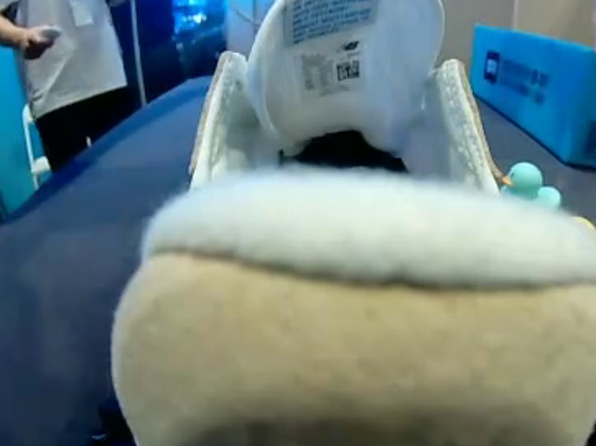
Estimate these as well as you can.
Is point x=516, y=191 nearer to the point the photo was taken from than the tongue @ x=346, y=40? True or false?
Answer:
False
